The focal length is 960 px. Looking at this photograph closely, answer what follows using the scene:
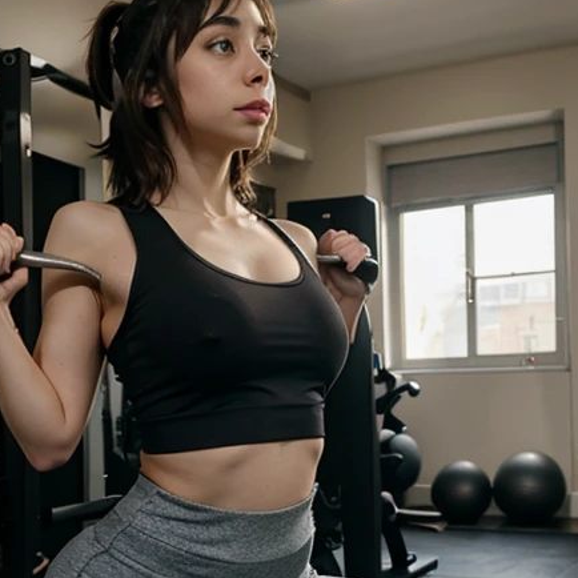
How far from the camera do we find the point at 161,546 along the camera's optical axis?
1121mm

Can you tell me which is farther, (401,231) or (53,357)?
(401,231)

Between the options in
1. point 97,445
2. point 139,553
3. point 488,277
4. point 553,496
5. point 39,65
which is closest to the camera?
point 139,553

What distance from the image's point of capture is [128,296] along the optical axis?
118cm

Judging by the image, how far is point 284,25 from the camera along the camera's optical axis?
5415 millimetres

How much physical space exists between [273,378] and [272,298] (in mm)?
100

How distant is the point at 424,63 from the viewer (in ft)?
19.9

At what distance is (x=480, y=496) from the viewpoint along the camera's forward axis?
5.14 m

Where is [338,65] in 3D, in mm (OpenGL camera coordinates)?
(300, 1362, -6071)

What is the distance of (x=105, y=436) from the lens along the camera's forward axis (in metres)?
3.60

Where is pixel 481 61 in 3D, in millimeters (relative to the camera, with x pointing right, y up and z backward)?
(1156, 1364, -6042)

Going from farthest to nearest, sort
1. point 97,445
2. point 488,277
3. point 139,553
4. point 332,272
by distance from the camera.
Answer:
point 488,277, point 97,445, point 332,272, point 139,553

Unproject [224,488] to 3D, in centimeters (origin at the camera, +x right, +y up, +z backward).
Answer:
(-8, -24, -115)

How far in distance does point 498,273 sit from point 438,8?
67.3 inches

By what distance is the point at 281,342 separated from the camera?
1.18 m

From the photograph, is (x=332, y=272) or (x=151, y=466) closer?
(x=151, y=466)

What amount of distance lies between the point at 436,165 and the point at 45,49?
312 centimetres

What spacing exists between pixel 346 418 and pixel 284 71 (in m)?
3.46

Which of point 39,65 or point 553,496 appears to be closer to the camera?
point 39,65

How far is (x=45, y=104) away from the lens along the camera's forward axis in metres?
4.01

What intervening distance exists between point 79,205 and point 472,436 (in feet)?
16.2

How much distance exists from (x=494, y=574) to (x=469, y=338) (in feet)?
8.25

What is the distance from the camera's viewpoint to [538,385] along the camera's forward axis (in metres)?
5.74
